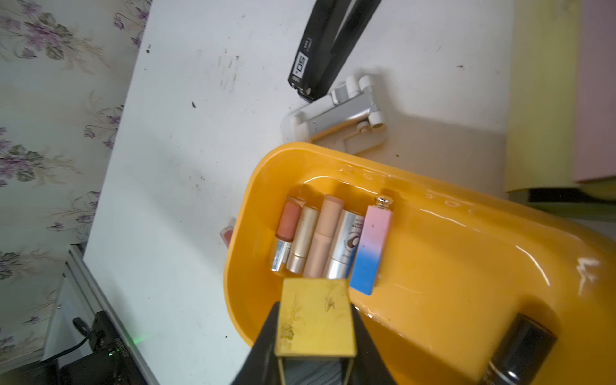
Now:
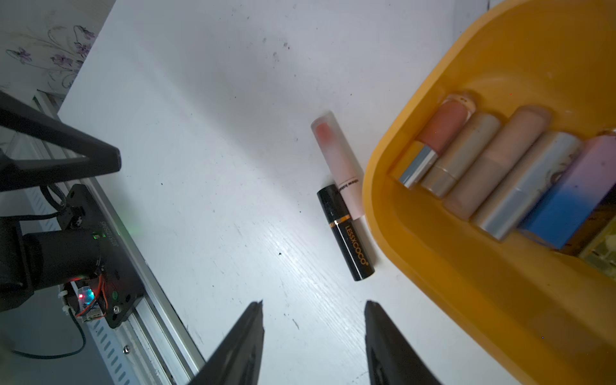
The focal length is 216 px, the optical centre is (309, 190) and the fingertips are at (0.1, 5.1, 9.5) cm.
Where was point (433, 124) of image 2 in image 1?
[282, 221]
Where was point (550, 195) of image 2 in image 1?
[354, 256]
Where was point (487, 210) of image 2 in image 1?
[325, 277]
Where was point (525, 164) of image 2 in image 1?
[334, 238]
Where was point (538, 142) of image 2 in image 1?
[339, 220]
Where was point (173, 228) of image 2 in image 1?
[161, 332]
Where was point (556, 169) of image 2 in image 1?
[348, 237]
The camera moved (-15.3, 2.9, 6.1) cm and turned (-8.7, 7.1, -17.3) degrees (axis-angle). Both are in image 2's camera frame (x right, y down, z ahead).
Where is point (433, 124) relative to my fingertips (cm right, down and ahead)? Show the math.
Same point in image 1: (282, 221)
Lens distortion: small
Without the rotation = (282, 221) rotated by (8.7, -7.1, 17.3) degrees = (252, 175)
Parallax in x = 252 - 433 = -181 px
Pixels from centre = 252 - 309 = -57 px
Depth = (focal length × move right - pixels from centre × move ahead) / parallax = (216 × (-15.3) - (-57) × 6.1) / (-181) = (-3304.8 - (-347.7)) / (-181) = -2957.1 / (-181) = 16.3 cm
Right of the camera ≈ 9.4 cm
Down from the camera ≈ -4.7 cm
Offset = (right, down, depth) - fingertips = (9.4, -4.7, 16.3) - (0.1, 5.1, 9.5) = (9.3, -9.8, 6.8) cm
Is that point where the fingertips would close? no
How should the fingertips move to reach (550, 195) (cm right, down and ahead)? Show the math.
Same point in image 1: (354, 256)
Lens distortion: small
Without the rotation = (354, 256) rotated by (8.7, -7.1, 17.3) degrees = (310, 227)
Parallax in x = 310 - 550 = -240 px
Pixels from centre = 310 - 309 = 1 px
Depth = (focal length × move right - pixels from centre × move ahead) / parallax = (216 × (-15.3) - 1 × 6.1) / (-240) = (-3304.8 - 6.1) / (-240) = -3310.9 / (-240) = 13.8 cm
Right of the camera = (x - centre x) × depth / focal length = (550 - 309) × 13.8 / 216 = 15.4 cm
Down from the camera = (y - centre y) × depth / focal length = (195 - 190) × 13.8 / 216 = 0.3 cm
Offset = (right, down, depth) - fingertips = (15.4, 0.3, 13.8) - (0.1, 5.1, 9.5) = (15.3, -4.8, 4.3) cm
Is that point where the fingertips would close? no
